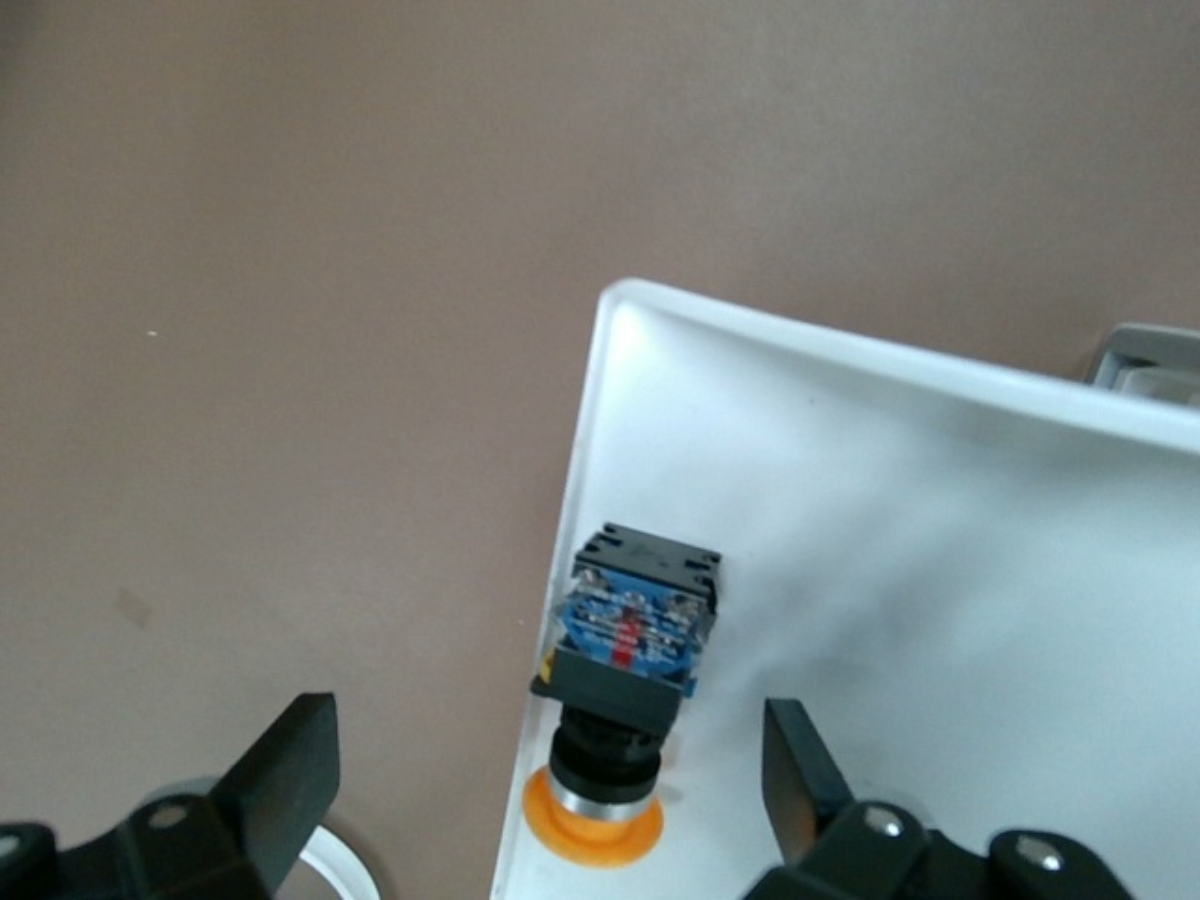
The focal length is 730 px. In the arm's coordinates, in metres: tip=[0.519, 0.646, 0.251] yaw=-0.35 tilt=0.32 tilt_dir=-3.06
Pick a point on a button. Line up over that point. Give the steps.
Button: at (623, 704)
Spot straight below the gripper: (575, 686)
Error right in the image ≈ 0.011 m
Error up in the image ≈ -0.002 m
Image right, in the arm's axes = (cos(yaw), sin(yaw)) = (cos(-0.35), sin(-0.35)) = (0.939, -0.343)
Image up, in the arm's axes = (-sin(yaw), cos(yaw)) = (0.343, 0.939)
Move = error right × image right + error up × image up = 0.011 × (0.939, -0.343) + (-0.002) × (0.343, 0.939) = (0.010, -0.006) m
New position = tip + move = (0.519, 0.646) + (0.010, -0.006) = (0.529, 0.640) m
Distance to move = √(0.010² + (-0.006)²) = 0.012 m
Lined up already (within 0.02 m)? 0.012 < 0.02, so yes
